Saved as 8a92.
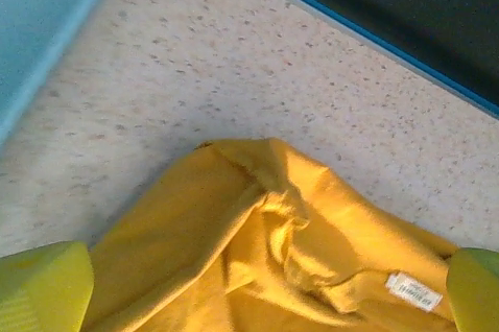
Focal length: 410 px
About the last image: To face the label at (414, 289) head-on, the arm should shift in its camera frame down.
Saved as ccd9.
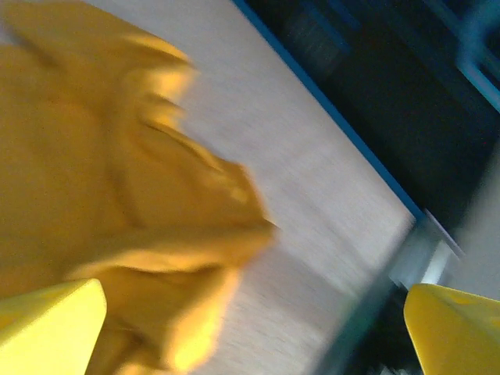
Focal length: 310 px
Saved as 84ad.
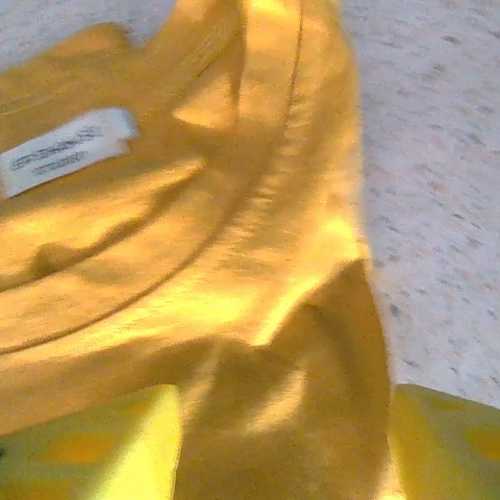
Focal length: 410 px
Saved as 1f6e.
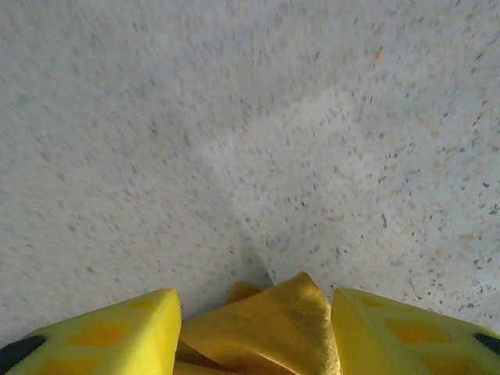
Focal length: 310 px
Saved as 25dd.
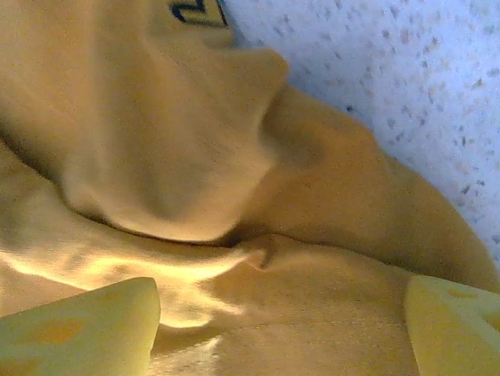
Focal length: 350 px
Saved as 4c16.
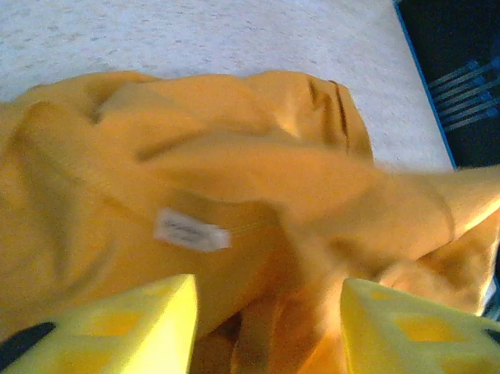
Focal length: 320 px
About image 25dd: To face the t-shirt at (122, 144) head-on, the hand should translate 5 cm left and 3 cm up.
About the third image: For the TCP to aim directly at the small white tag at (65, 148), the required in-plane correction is 9 cm left and 4 cm up.
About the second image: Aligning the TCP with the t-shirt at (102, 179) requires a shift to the left.
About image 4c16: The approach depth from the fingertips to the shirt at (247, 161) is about 13 cm.
